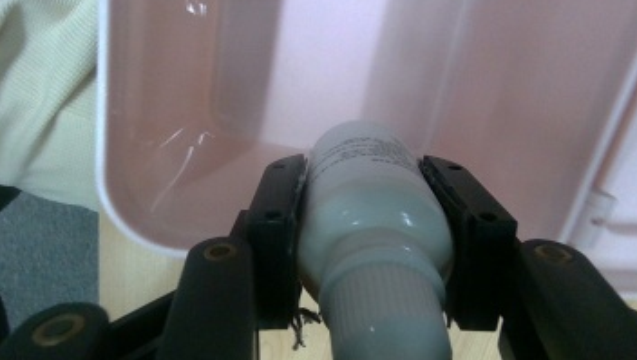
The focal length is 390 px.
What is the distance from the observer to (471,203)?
0.260 ft

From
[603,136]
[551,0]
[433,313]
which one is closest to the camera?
[433,313]

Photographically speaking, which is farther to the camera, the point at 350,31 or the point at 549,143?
the point at 549,143

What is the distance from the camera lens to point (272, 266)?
7.6 cm

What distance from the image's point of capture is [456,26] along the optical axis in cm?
22.8

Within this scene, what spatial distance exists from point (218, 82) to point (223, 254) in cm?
18.2

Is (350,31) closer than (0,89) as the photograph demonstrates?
Yes

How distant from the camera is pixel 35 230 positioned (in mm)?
913

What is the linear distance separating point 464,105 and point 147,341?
22.8cm

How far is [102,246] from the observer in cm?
27.3

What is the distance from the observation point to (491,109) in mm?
248

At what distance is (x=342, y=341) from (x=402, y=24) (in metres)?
0.207

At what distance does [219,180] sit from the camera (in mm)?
229

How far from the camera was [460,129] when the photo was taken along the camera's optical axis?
252 millimetres

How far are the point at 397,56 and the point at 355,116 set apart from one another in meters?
0.043

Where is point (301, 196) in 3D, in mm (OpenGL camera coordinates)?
(-4, -4, -89)

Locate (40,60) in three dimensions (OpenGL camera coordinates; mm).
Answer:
(-180, 77, -254)

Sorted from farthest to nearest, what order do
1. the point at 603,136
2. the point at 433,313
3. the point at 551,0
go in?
the point at 603,136 → the point at 551,0 → the point at 433,313

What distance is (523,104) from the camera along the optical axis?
0.812 ft

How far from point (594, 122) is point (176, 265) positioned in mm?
300

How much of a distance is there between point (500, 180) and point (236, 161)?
0.177m

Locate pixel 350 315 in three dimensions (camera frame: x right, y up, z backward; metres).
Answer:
(0.005, -0.021, -0.062)

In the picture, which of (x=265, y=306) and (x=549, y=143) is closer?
(x=265, y=306)
